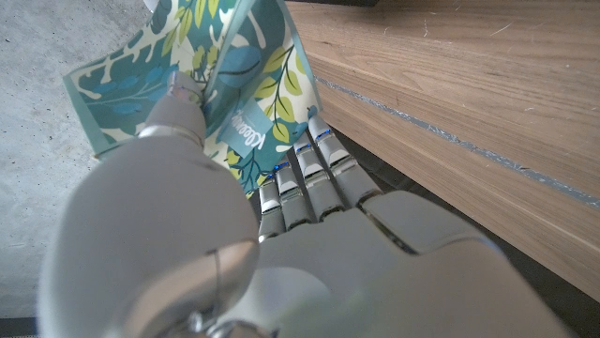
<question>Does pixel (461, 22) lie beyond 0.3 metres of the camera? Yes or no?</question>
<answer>no</answer>
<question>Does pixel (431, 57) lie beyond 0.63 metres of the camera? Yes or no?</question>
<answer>no</answer>
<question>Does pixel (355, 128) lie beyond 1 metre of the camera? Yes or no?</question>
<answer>no</answer>
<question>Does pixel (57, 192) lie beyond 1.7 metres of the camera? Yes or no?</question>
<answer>no</answer>
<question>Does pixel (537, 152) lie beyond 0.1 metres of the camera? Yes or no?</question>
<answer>yes</answer>
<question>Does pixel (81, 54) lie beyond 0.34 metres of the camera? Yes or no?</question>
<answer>yes</answer>
